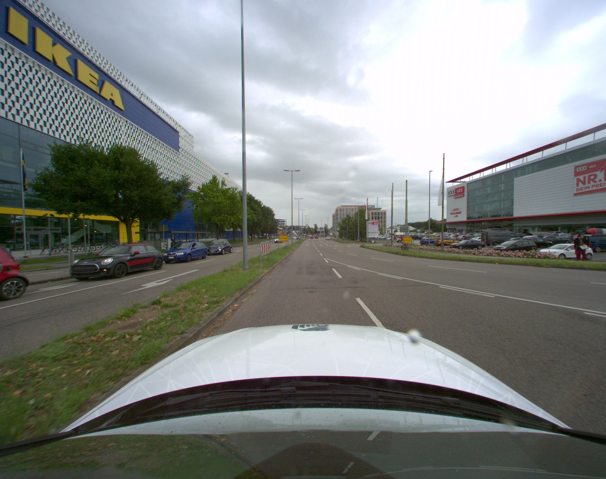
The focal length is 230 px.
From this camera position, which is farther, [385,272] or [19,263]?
[385,272]

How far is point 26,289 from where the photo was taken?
6474 mm

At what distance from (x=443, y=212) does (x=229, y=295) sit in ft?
85.5

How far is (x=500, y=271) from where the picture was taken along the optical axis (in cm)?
1069

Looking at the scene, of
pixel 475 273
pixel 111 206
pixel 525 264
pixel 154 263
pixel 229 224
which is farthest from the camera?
pixel 229 224

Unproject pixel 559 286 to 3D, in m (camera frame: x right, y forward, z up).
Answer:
(7.79, 7.00, -1.48)

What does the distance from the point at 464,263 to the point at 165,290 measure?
16.1 m

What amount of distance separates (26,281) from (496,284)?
47.3 ft

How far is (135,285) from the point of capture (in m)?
7.78

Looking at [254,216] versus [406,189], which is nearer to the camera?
[406,189]

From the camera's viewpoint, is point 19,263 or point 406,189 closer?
point 19,263

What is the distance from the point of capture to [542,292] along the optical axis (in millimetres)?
6375

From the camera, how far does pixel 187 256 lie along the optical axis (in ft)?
51.6

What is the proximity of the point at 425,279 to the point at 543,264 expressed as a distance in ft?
29.2

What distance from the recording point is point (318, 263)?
14241 millimetres

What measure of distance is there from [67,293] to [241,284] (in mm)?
5528

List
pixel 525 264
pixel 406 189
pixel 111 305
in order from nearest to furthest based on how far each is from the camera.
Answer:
pixel 111 305, pixel 525 264, pixel 406 189

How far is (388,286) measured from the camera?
7316 millimetres

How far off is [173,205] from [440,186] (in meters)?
30.6

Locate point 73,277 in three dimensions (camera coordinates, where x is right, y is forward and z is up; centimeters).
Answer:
(-1061, 1030, -178)

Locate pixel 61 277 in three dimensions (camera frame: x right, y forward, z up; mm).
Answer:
(-10825, 9989, -1726)

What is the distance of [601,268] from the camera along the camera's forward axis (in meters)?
10.5

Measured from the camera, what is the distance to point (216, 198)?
149ft
